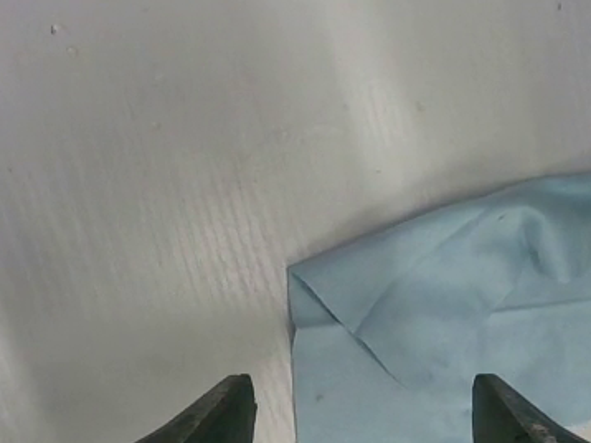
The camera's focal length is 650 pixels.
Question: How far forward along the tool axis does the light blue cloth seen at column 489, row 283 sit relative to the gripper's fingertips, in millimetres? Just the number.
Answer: 69

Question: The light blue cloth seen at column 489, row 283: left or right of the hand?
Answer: right

